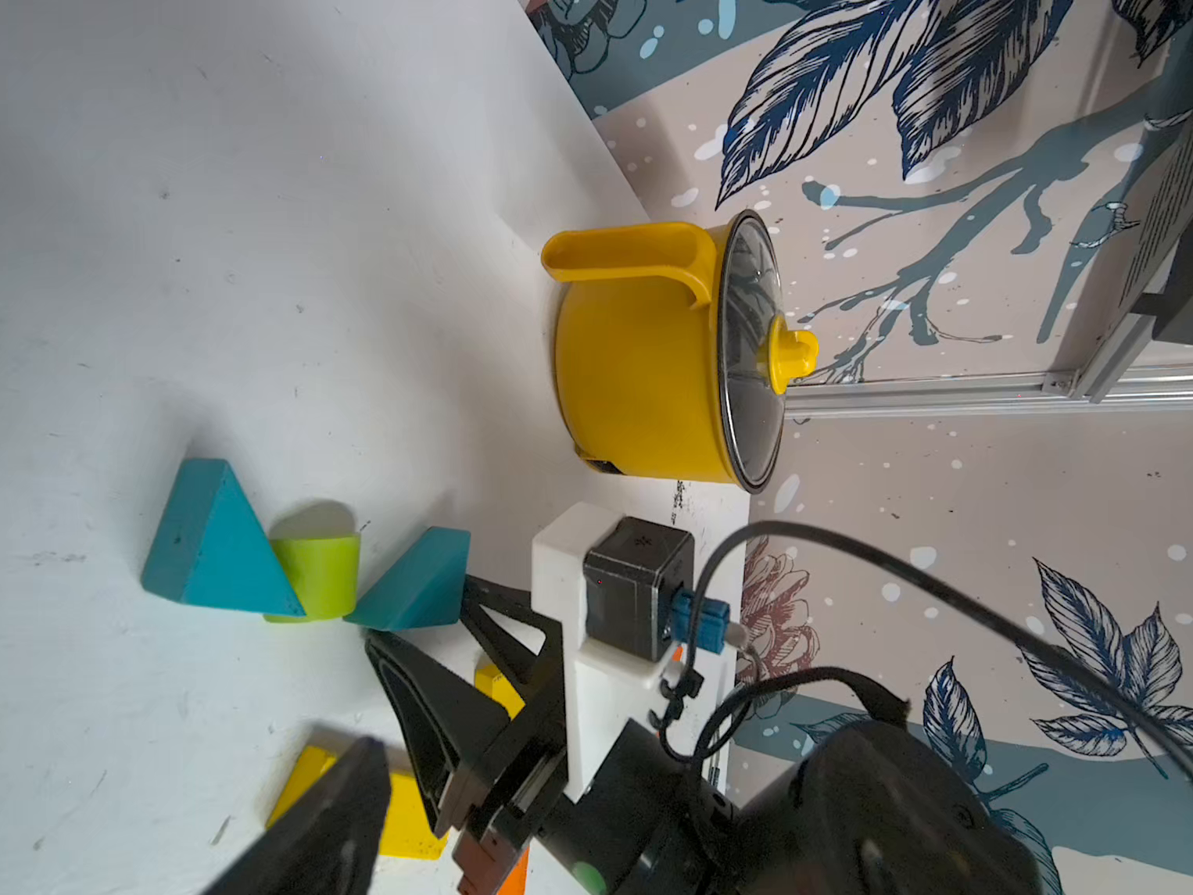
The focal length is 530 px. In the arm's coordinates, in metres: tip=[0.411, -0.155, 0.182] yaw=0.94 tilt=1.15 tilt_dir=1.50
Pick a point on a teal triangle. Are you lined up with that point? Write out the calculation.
Teal triangle: pixel (209, 564)
Spot straight below the gripper: (161, 632)
Gap right in the picture ≈ -0.001 m
Gap up in the picture ≈ 0.023 m
Picture right, in the arm's axes = (cos(yaw), sin(yaw)) = (cos(0.94), sin(0.94)) = (0.590, 0.808)
Picture up, in the arm's axes = (-sin(yaw), cos(yaw)) = (-0.808, 0.590)
Move = gap right * picture right + gap up * picture up = -0.001 * (0.590, 0.808) + 0.023 * (-0.808, 0.590) = (-0.019, 0.013) m
Goal = tip + move = (0.411, -0.155) + (-0.019, 0.013) = (0.392, -0.142) m
Distance to move = sqrt((-0.019)^2 + 0.013^2) = 0.023 m
Lined up (within 0.02 m)? 0.023 >= 0.02, so no
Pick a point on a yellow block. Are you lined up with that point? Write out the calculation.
Yellow block: pixel (407, 838)
Spot straight below the gripper: (161, 632)
Gap right in the picture ≈ 0.089 m
Gap up in the picture ≈ -0.107 m
Picture right, in the arm's axes = (cos(yaw), sin(yaw)) = (cos(0.94), sin(0.94)) = (0.590, 0.808)
Picture up, in the arm's axes = (-sin(yaw), cos(yaw)) = (-0.808, 0.590)
Move = gap right * picture right + gap up * picture up = 0.089 * (0.590, 0.808) + (-0.107) * (-0.808, 0.590) = (0.139, 0.009) m
Goal = tip + move = (0.411, -0.155) + (0.139, 0.009) = (0.550, -0.146) m
Distance to move = sqrt(0.139^2 + 0.009^2) = 0.139 m
Lined up (within 0.02 m)? 0.139 >= 0.02, so no
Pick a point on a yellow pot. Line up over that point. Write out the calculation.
Yellow pot: pixel (678, 349)
Spot straight below the gripper: (161, 632)
Gap right in the picture ≈ 0.198 m
Gap up in the picture ≈ 0.115 m
Picture right, in the arm's axes = (cos(yaw), sin(yaw)) = (cos(0.94), sin(0.94)) = (0.590, 0.808)
Picture up, in the arm's axes = (-sin(yaw), cos(yaw)) = (-0.808, 0.590)
Move = gap right * picture right + gap up * picture up = 0.198 * (0.590, 0.808) + 0.115 * (-0.808, 0.590) = (0.024, 0.228) m
Goal = tip + move = (0.411, -0.155) + (0.024, 0.228) = (0.435, 0.073) m
Distance to move = sqrt(0.024^2 + 0.228^2) = 0.229 m
Lined up to begin with (within 0.02 m)? 0.229 >= 0.02, so no
